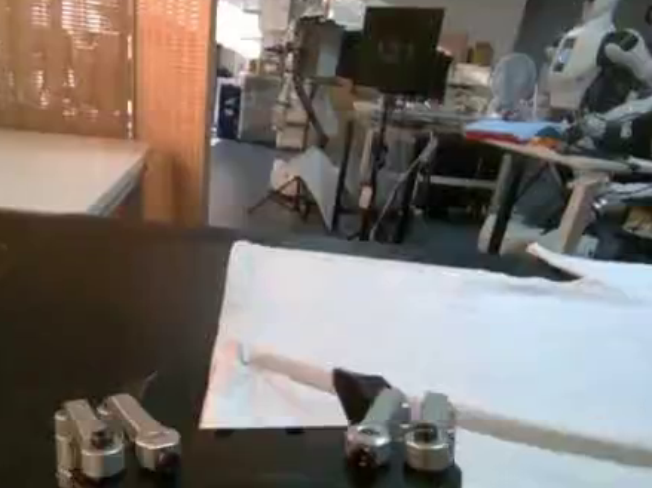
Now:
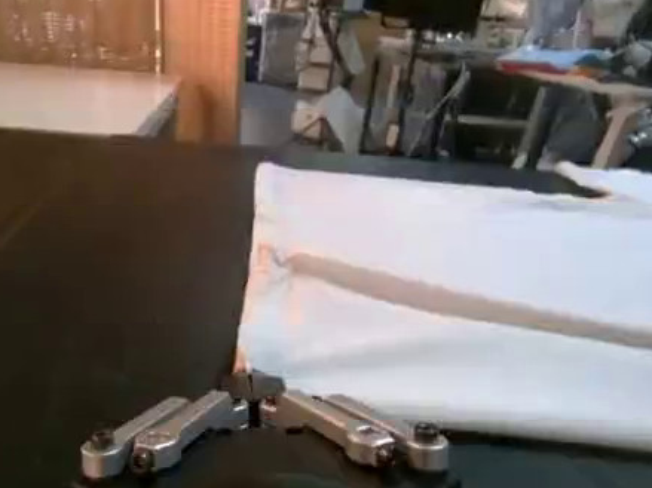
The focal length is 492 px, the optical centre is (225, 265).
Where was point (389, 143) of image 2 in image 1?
[363, 204]
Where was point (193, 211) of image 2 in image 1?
[137, 311]
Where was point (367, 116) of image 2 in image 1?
[342, 175]
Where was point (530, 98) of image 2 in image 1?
[496, 164]
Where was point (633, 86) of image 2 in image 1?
[590, 158]
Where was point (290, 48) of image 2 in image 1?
[267, 108]
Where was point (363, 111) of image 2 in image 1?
[338, 171]
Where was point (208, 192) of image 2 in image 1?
[157, 285]
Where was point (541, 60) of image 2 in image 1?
[504, 130]
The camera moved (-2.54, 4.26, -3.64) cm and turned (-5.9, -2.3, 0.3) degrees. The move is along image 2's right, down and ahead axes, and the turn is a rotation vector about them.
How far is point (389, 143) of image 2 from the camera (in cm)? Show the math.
Same point in image 1: (363, 204)
Lens distortion: small
With the camera's turn undone = (363, 204) rotated by (5.9, 2.3, -0.3) degrees = (387, 150)
Disparity in y = 150 - 143 = 7 px, too small to triangulate
Depth ≈ 232.9 cm
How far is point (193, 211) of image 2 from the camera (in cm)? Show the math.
Same point in image 1: (137, 311)
Lens distortion: small
With the camera's turn undone = (137, 311) rotated by (5.9, 2.3, -0.3) degrees = (158, 260)
Disparity in y = 260 - 211 = 49 px
Pixels from centre = 260 - 265 = -5 px
Depth = (focal length * move down - pixels from centre * move ahead) / disparity = (492 * 4.26 - (-5) * (-3.64)) / 49 = (2095.92 - 18.2) / 49 = 2077.72 / 49 = 42.4 cm
